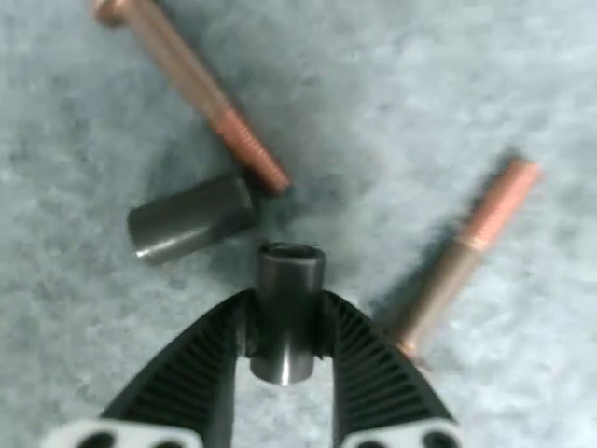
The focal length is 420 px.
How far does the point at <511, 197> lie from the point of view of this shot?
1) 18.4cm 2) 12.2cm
2

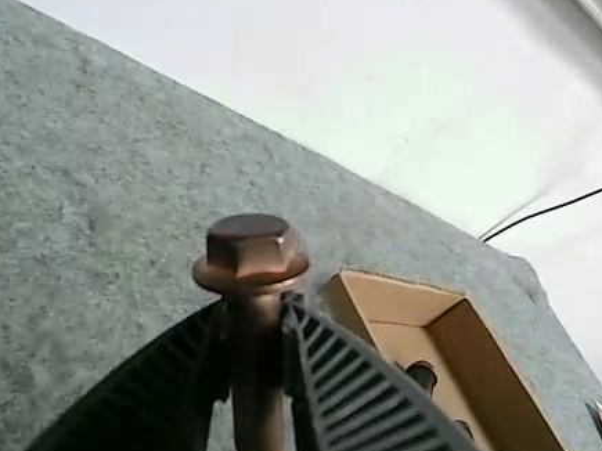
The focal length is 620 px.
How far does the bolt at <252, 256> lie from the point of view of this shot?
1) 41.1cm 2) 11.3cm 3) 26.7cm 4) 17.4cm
2

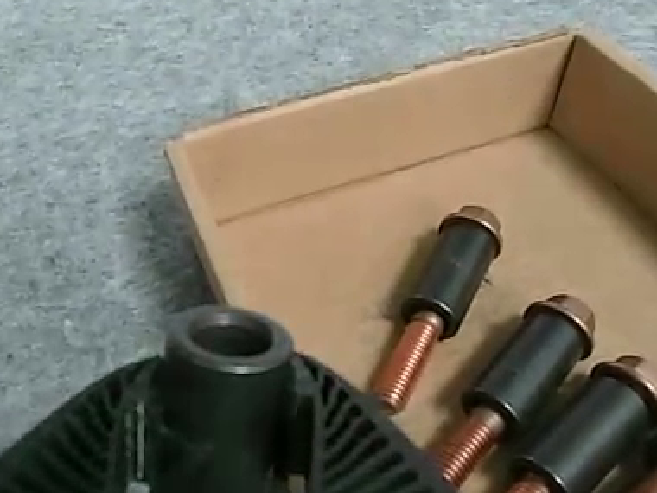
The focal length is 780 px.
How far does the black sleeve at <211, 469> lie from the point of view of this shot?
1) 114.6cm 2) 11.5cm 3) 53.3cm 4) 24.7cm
2

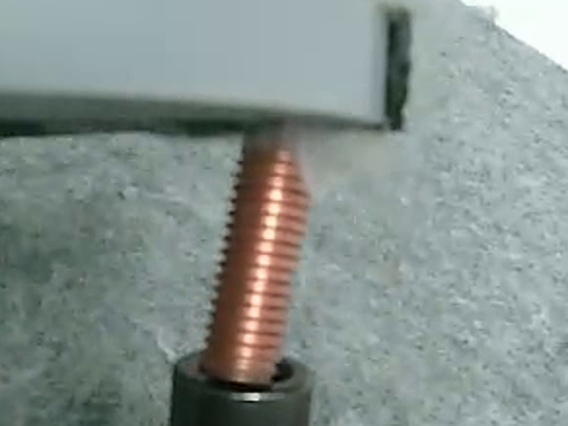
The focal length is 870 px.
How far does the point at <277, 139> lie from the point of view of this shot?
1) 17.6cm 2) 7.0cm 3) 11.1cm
3

